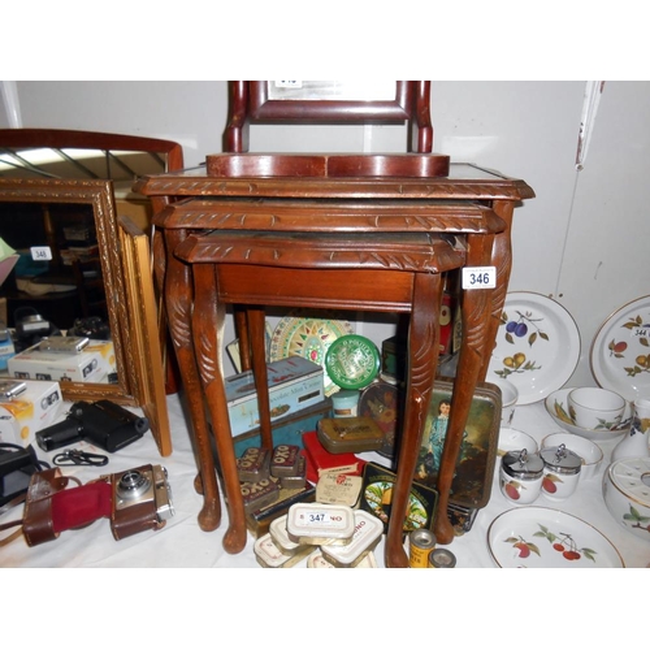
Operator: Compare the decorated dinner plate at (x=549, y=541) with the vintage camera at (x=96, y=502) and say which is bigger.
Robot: vintage camera
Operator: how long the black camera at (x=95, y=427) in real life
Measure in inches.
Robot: 7.1
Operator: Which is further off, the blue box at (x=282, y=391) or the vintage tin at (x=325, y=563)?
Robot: blue box
